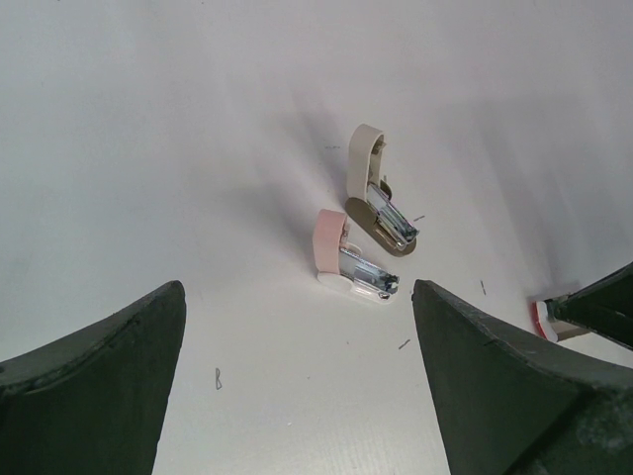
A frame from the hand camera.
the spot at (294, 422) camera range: 26.9 cm
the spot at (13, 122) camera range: 24.6 cm
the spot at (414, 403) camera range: 30.8 cm
